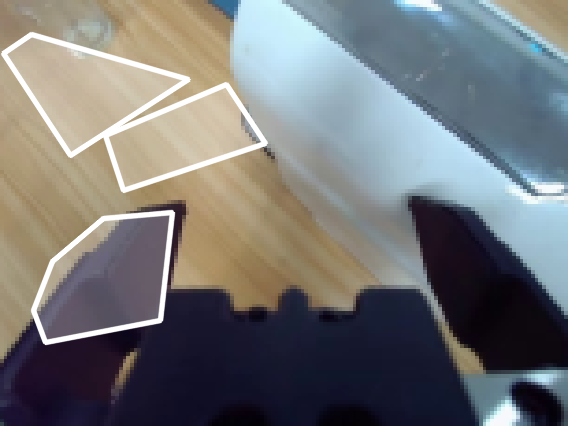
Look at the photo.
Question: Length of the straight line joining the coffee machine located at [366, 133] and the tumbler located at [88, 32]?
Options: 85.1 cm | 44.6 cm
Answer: 44.6 cm

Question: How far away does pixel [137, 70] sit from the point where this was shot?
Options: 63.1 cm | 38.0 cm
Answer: 38.0 cm

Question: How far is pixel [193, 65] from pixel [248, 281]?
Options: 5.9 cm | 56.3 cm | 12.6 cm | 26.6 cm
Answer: 26.6 cm

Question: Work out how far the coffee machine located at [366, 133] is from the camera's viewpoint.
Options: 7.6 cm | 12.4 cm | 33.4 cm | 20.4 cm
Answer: 12.4 cm

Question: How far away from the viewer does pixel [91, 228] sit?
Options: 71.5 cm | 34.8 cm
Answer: 34.8 cm

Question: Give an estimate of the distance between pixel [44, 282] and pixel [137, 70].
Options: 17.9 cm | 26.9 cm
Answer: 26.9 cm

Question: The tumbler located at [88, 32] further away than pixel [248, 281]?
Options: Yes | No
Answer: Yes

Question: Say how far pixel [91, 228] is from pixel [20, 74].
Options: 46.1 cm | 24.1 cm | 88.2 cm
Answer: 24.1 cm

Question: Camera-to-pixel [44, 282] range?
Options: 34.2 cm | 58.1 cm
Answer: 34.2 cm

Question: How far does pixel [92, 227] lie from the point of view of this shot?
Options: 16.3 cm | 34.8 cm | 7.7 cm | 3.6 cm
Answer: 34.8 cm

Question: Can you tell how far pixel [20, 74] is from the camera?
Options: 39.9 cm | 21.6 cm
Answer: 39.9 cm

